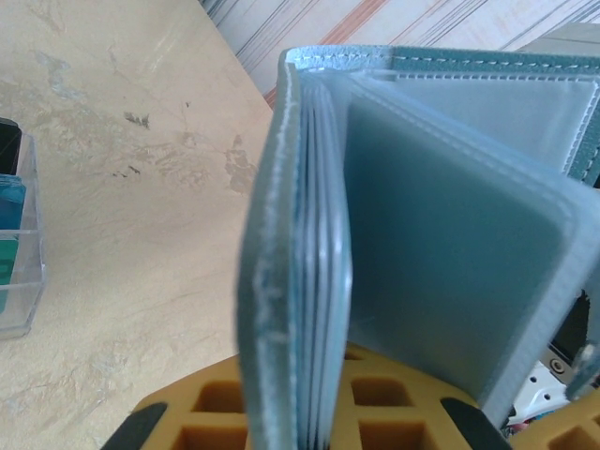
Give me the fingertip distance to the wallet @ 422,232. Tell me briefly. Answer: Measured at the fingertips, my distance to the wallet @ 422,232 is 4.7 cm.
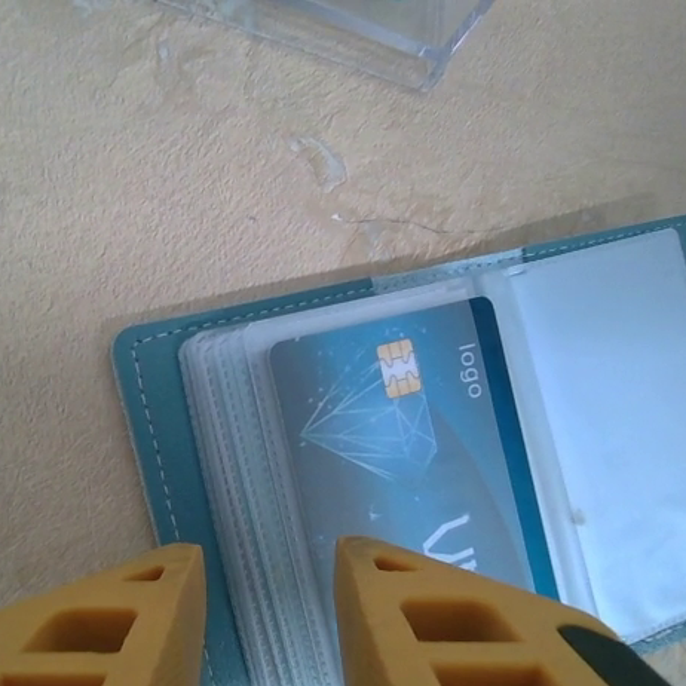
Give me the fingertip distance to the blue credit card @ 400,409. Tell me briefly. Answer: Measured at the fingertips, my distance to the blue credit card @ 400,409 is 4.3 cm.
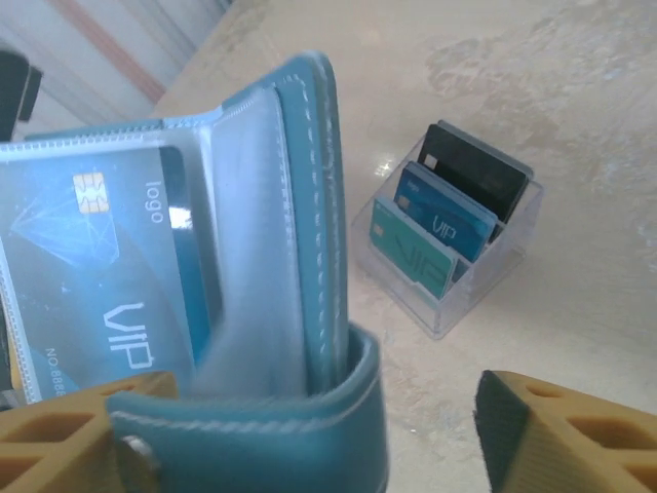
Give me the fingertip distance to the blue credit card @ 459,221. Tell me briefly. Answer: Measured at the fingertips, my distance to the blue credit card @ 459,221 is 21.6 cm.
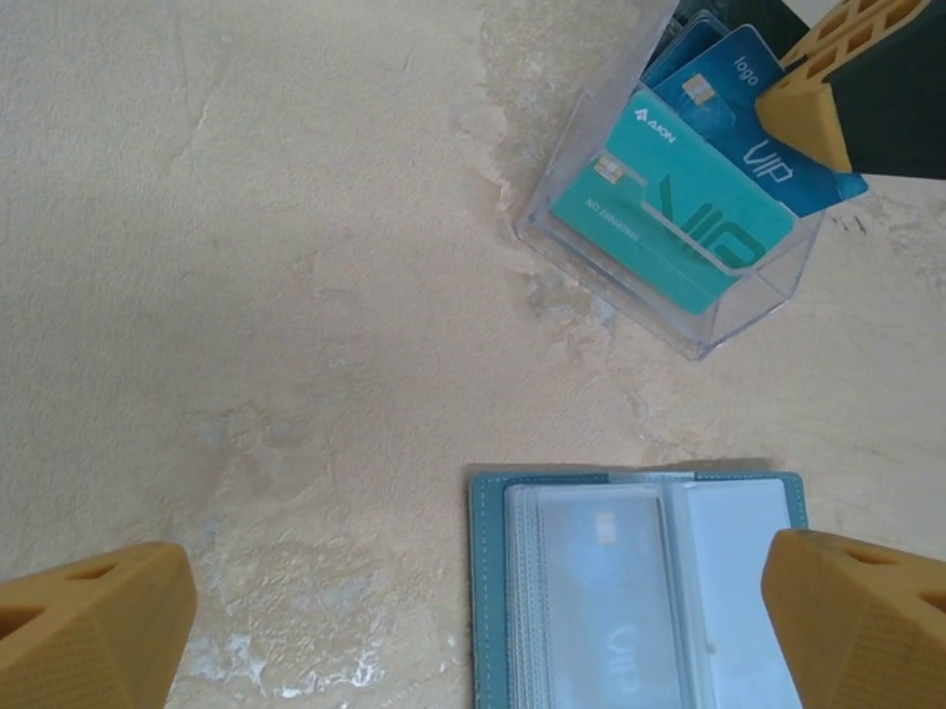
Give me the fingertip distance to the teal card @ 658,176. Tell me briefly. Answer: Measured at the fingertips, my distance to the teal card @ 658,176 is 17.1 cm.
